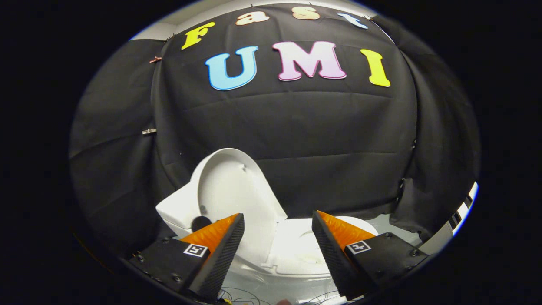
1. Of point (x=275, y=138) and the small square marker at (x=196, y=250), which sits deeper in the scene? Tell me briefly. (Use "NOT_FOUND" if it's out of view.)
Point (x=275, y=138), by depth.
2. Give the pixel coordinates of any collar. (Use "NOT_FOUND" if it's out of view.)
NOT_FOUND
